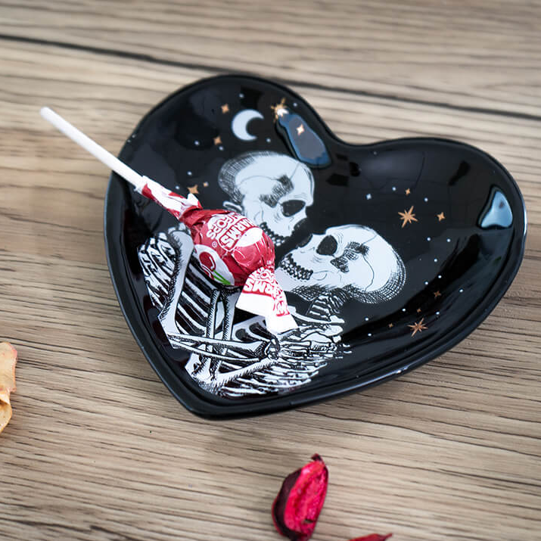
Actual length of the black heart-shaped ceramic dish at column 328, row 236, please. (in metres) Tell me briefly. Probably 0.125 m.
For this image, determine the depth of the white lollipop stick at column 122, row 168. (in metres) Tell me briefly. Somewhere near 0.274 m.
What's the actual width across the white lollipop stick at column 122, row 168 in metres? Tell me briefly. Best guess: 0.004 m.
